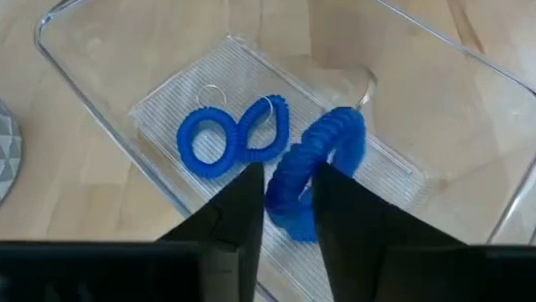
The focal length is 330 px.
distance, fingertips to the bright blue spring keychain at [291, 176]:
0.1 in.
